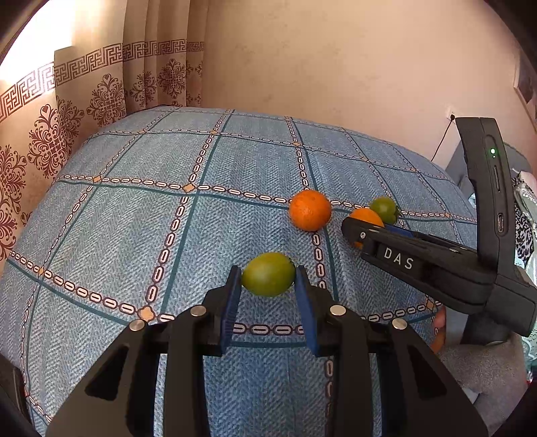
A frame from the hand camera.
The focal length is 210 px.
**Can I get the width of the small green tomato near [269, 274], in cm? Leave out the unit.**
3.1

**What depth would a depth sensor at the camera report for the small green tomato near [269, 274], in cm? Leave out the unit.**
11.3

